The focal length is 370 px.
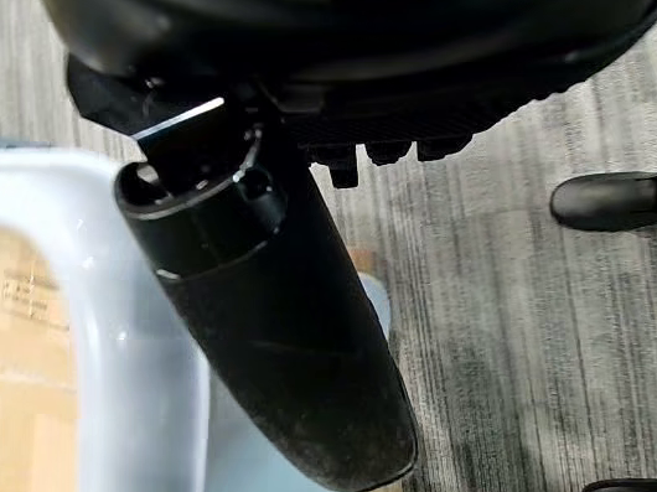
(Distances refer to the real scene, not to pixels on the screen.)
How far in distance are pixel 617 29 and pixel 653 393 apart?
1.860 ft

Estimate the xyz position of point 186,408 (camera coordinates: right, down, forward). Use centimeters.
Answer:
(-3.9, 4.4, 10.4)

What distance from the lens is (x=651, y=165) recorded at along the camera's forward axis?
437 mm

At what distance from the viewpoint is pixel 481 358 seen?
513mm

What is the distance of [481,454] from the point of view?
20.03 inches

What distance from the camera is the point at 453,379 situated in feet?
1.732

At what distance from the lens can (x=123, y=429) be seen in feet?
0.311

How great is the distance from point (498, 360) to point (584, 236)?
0.198 m

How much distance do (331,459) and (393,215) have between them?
1.688 ft

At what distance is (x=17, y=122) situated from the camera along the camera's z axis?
1.266 meters

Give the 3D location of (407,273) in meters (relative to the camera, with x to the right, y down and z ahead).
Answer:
(0.120, 0.041, 0.560)

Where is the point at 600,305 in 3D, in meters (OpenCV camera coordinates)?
(0.346, 0.075, 0.459)

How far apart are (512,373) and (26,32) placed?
169.5 centimetres

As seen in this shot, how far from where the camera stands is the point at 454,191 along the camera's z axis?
53.5cm

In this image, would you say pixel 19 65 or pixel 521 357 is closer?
pixel 521 357

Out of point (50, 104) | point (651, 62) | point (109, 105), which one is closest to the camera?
point (109, 105)

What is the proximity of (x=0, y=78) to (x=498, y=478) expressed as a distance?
1.843 m

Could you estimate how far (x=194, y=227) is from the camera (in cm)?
5.2

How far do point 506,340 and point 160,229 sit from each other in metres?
0.539

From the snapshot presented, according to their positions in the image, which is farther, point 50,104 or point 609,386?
point 50,104

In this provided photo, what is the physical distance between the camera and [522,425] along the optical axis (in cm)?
49.0

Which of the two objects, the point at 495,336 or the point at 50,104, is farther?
the point at 50,104

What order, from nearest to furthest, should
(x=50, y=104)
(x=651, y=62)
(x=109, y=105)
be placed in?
(x=109, y=105) → (x=651, y=62) → (x=50, y=104)
